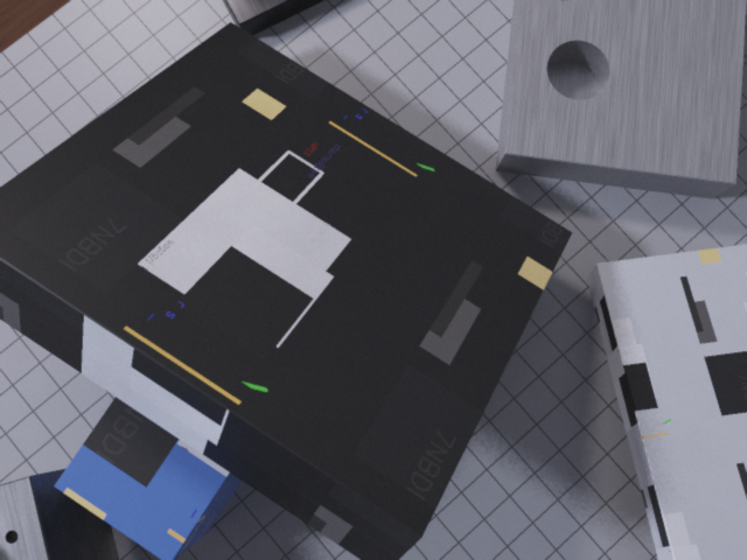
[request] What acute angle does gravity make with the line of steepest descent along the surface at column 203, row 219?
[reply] 58°.
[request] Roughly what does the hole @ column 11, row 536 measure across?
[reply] 0.5 centimeters.
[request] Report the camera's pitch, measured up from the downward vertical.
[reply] 9°.
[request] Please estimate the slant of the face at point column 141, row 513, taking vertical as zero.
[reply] 90°.
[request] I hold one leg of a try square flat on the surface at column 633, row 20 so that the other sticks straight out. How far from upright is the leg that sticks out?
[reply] 0°.
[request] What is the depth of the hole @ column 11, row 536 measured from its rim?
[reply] 0.6 centimeters.
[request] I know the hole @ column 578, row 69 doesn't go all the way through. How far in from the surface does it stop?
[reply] 2.1 centimeters.
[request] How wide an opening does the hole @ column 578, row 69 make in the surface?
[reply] 2.8 centimeters.
